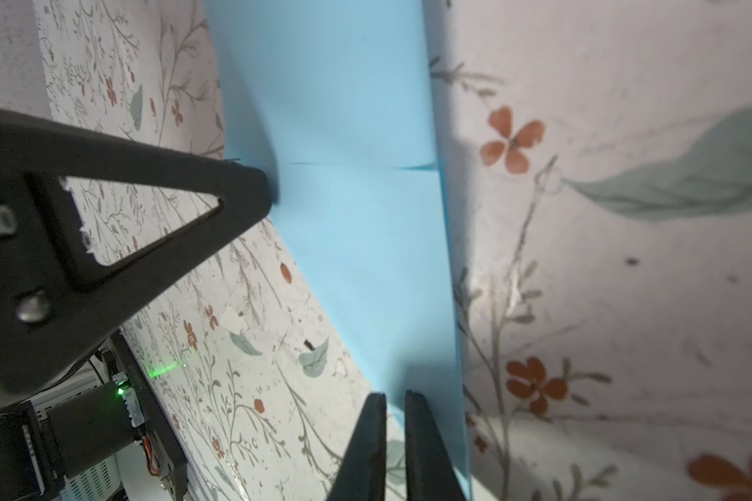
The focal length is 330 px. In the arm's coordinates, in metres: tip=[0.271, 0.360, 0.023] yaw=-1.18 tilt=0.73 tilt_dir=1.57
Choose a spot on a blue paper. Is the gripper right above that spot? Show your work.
Blue paper: pixel (313, 7)
Spot straight below the gripper: (404, 403)
Offset right in the picture ≈ -0.025 m
Offset up in the picture ≈ 0.104 m
Picture right, in the arm's axes = (cos(yaw), sin(yaw)) = (cos(-1.18), sin(-1.18)) = (0.381, -0.925)
Picture up, in the arm's axes = (-sin(yaw), cos(yaw)) = (0.925, 0.381)
Move = offset right · picture right + offset up · picture up = -0.025 · (0.381, -0.925) + 0.104 · (0.925, 0.381) = (0.087, 0.063) m
New position = tip + move = (0.271, 0.360) + (0.087, 0.063) = (0.358, 0.423) m
Distance to move = √(0.087² + 0.063²) = 0.107 m
Lined up (within 0.02 m)? 0.107 ≥ 0.02, so no
